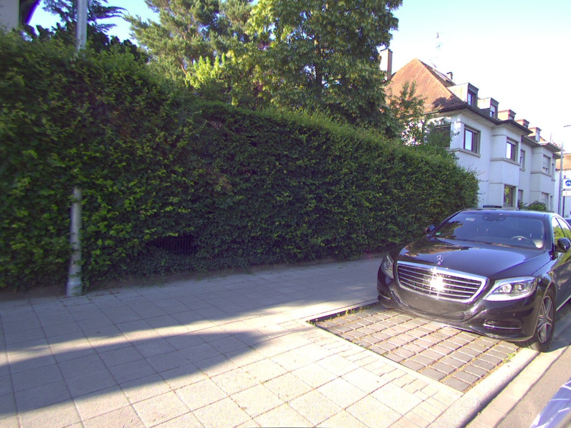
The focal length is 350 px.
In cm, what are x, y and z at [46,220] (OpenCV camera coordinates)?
(-301, 7, 448)

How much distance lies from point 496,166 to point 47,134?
2486 centimetres

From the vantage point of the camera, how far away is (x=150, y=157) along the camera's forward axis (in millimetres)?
5223

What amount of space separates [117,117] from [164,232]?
1.69m

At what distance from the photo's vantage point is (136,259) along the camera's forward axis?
5411mm

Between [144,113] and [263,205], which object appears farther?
[263,205]

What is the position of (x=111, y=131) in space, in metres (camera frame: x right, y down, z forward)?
(-2.36, -1.09, 4.82)

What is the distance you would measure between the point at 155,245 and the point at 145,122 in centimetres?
213

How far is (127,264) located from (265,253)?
2.57 meters

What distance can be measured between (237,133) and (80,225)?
9.85 ft

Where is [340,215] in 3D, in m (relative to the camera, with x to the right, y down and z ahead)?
(1.21, 0.04, 7.77)

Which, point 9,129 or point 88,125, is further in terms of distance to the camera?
point 88,125

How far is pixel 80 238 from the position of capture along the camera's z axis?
4.74 m

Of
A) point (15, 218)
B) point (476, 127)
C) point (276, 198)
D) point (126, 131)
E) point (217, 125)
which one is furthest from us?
point (476, 127)

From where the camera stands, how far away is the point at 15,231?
14.2ft

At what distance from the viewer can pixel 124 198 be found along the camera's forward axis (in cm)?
495

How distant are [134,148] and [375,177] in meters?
5.43

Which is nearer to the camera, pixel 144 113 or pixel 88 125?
pixel 88 125

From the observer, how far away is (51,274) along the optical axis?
4641mm

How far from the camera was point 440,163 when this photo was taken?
11150 mm

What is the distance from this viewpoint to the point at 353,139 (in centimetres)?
788

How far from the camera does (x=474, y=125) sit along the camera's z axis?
20.7m

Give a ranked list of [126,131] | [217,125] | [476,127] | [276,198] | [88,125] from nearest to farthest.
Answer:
[88,125] → [126,131] → [217,125] → [276,198] → [476,127]
